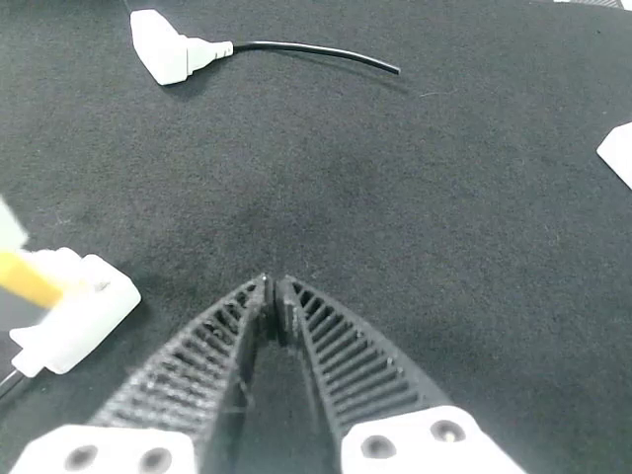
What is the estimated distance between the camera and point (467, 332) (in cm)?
20.6

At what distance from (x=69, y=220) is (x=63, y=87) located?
0.119 metres

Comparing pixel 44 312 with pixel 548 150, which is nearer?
pixel 44 312

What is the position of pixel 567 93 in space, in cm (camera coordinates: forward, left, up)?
(29.2, -16.6, 8.9)

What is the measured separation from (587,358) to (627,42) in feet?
0.812

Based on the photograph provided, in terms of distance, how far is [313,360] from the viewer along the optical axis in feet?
0.325

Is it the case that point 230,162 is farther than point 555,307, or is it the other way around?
point 230,162

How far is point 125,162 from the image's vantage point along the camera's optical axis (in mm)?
267

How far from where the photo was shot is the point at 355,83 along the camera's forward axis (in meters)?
0.302

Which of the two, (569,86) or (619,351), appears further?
(569,86)

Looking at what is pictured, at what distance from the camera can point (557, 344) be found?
0.203m

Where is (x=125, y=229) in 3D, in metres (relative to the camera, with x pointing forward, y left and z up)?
(0.240, 0.098, 0.001)

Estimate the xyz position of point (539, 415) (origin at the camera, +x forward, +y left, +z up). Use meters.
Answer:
(0.187, -0.095, -0.076)

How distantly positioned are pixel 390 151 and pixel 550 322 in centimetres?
12.4

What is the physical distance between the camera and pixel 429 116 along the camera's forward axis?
0.928 ft

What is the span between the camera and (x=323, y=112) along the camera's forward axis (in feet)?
0.944

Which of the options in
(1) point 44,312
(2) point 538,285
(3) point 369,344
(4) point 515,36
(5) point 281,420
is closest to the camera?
(3) point 369,344

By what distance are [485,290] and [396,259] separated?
0.044 m

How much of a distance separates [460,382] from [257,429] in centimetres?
8.8

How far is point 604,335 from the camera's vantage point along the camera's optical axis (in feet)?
0.673

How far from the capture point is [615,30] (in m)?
0.327

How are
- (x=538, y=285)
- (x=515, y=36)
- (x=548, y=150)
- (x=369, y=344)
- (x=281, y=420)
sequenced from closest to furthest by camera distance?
(x=369, y=344) < (x=281, y=420) < (x=538, y=285) < (x=548, y=150) < (x=515, y=36)

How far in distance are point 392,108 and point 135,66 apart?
0.183 metres
